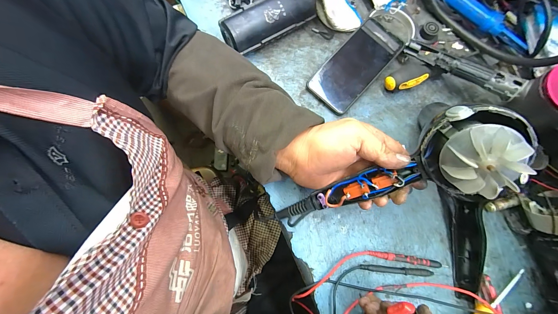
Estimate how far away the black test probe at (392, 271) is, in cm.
31.7
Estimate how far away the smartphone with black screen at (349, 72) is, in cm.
37.5
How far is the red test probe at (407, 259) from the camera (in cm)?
32.4
